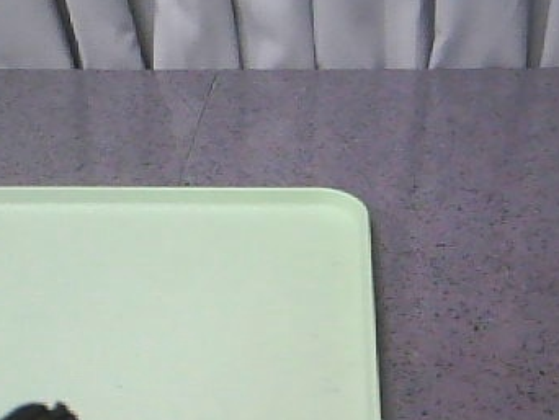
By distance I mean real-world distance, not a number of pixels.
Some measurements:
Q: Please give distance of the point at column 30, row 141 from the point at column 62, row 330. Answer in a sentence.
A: The distance separating the point at column 30, row 141 and the point at column 62, row 330 is roughly 0.252 m.
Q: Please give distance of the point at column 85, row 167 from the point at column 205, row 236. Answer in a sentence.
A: The distance separating the point at column 85, row 167 and the point at column 205, row 236 is roughly 0.140 m.
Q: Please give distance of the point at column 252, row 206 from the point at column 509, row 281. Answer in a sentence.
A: The distance separating the point at column 252, row 206 and the point at column 509, row 281 is roughly 0.172 m.
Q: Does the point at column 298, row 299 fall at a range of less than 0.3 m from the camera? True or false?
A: False
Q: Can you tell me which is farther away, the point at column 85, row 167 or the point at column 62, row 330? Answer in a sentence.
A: As for the point at column 85, row 167 and the point at column 62, row 330, the farther away is the point at column 85, row 167.
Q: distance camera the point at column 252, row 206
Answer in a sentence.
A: Measured from the camera, the point at column 252, row 206 is 0.531 m away.
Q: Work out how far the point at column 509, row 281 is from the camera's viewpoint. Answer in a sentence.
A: The depth of the point at column 509, row 281 is 0.458 m.
